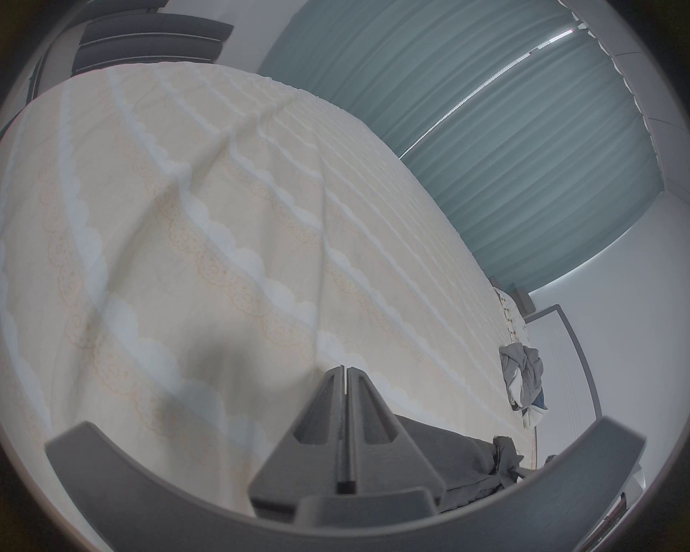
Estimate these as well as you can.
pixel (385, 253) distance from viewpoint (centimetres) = 24.0
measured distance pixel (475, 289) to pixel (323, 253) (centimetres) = 66.6
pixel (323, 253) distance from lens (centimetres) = 16.4
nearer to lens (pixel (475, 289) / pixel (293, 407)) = pixel (293, 407)
